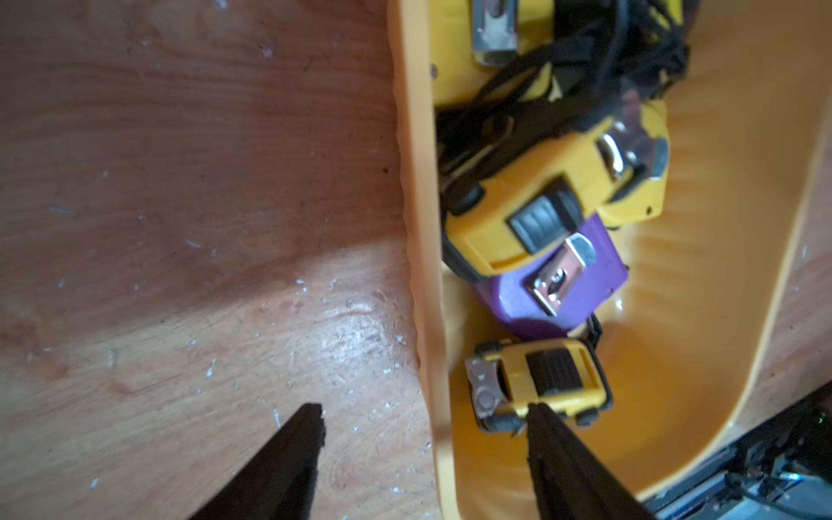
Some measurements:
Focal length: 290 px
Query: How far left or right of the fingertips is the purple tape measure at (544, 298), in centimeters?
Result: Right 6 centimeters
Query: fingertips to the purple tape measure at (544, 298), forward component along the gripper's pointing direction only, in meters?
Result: 0.04 meters
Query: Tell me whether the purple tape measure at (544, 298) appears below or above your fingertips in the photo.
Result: Above
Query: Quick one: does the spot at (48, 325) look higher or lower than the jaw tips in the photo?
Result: Higher
